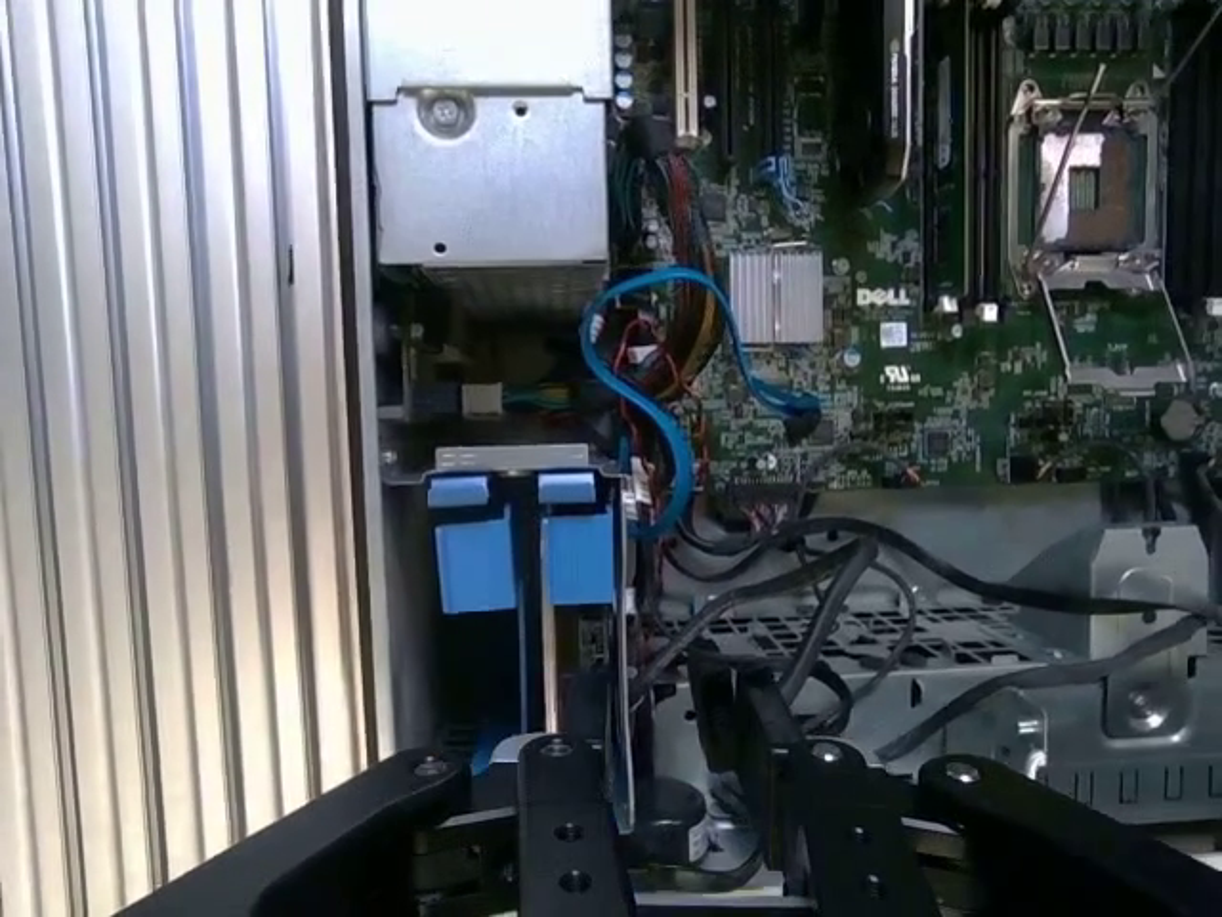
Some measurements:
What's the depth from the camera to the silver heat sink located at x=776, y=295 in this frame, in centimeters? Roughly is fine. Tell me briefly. Maybe 35 cm.
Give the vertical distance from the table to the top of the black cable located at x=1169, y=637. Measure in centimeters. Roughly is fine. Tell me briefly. It reaches 15 cm.
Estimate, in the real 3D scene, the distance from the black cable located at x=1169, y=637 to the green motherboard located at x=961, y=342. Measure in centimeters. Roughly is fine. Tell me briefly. ~16 cm
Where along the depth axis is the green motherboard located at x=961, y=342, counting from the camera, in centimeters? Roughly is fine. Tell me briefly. Close to 37 cm.
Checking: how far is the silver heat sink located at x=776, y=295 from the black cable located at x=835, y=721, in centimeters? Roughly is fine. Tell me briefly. I get 19 cm.
